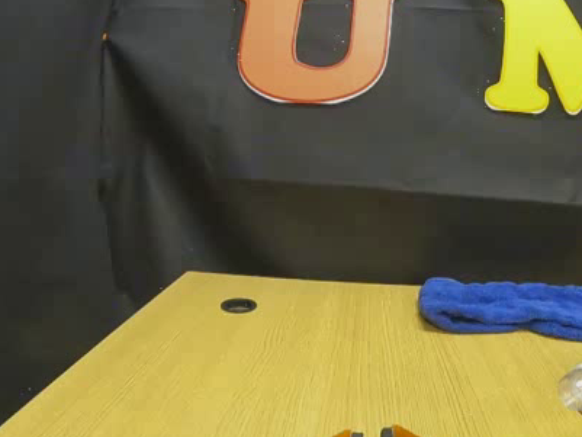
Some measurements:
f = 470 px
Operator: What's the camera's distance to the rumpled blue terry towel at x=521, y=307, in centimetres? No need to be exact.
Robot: approximately 58cm
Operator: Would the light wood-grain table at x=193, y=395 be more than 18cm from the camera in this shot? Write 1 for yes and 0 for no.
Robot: 1
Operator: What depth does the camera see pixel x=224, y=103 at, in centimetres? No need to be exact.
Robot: approximately 81cm
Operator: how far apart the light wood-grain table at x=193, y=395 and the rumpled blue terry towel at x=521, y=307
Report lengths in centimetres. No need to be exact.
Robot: approximately 45cm
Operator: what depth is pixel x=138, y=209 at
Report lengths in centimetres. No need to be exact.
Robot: approximately 88cm
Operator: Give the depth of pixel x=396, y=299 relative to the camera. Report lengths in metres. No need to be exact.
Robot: approximately 0.71m
